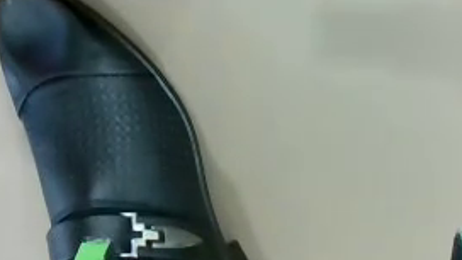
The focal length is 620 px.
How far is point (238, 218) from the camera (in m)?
0.373
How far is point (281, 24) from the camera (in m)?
0.333
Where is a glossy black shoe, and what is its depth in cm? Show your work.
Position in the image: (112, 138)
Edge pixels: (49, 230), (201, 165)
Size in pixels = √((201 - 49)² + (230 - 165)²) = 165 px
Real size ≈ 9.3 cm
Depth = focal length × real size / size in pixels = 620 × 9.3 / 165 = 34.9 cm
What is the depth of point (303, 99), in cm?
34.1
